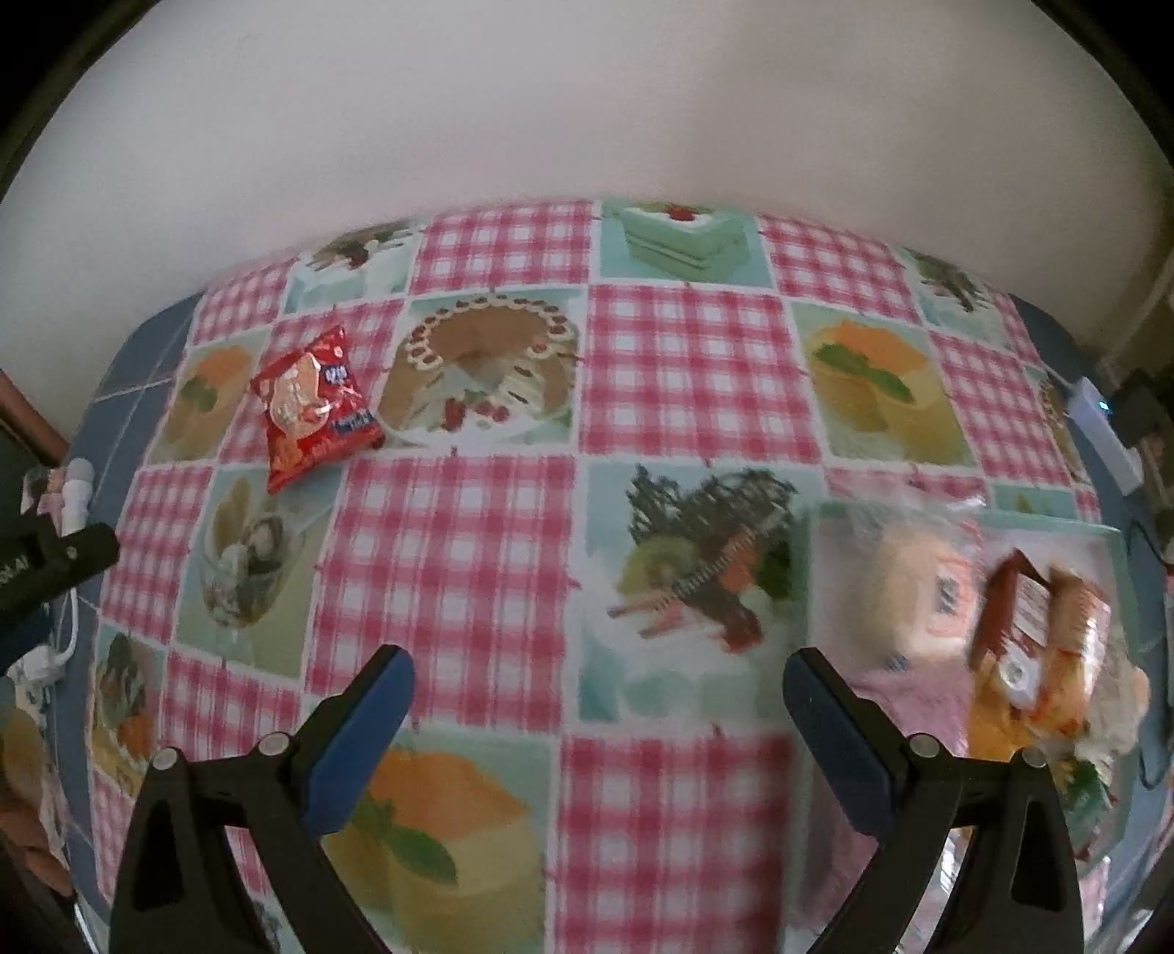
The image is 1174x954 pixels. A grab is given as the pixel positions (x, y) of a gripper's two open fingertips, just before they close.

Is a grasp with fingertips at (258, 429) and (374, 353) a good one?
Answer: Yes

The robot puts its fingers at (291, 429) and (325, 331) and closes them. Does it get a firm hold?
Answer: No

